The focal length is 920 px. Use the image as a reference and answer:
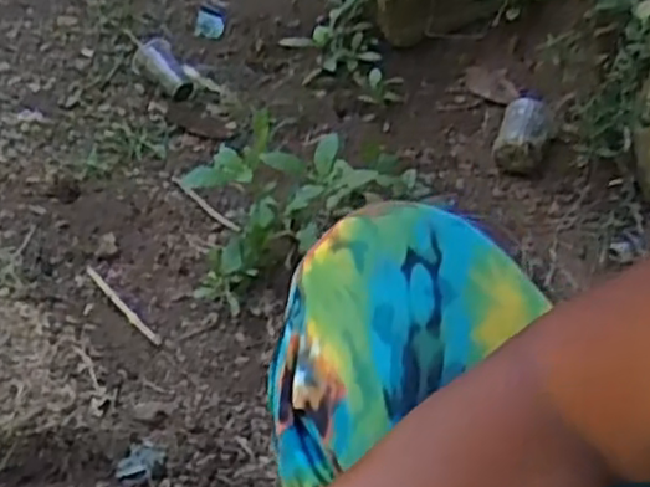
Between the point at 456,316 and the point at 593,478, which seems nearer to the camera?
the point at 593,478

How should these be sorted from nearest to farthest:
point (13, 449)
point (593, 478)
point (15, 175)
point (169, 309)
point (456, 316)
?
point (593, 478)
point (456, 316)
point (13, 449)
point (169, 309)
point (15, 175)

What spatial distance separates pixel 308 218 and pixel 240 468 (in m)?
0.30

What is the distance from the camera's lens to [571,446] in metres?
0.40

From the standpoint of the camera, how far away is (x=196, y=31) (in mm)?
1405

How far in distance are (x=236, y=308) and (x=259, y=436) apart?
0.16 m

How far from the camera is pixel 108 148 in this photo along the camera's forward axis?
1.20m

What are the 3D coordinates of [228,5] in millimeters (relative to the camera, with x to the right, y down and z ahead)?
(-153, -376, 1451)

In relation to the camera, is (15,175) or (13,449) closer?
(13,449)

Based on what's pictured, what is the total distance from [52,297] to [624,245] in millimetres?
637

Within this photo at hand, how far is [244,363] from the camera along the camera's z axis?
972 mm

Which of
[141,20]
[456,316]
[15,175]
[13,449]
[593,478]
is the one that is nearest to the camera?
[593,478]

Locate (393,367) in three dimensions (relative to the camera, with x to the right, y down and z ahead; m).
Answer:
(0.036, 0.065, 0.482)

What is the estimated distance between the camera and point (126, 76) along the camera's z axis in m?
1.29

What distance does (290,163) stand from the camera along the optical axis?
3.132 ft

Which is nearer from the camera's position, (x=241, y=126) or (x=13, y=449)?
(x=13, y=449)

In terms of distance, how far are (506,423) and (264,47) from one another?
39.59 inches

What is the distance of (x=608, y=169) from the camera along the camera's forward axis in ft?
3.58

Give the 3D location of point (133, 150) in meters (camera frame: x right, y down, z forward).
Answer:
(-0.249, -0.120, 1.194)

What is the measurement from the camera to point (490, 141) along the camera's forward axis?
3.742 feet

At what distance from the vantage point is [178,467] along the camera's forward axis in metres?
0.86

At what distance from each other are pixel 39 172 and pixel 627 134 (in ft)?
2.35

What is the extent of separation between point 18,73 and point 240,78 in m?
0.32
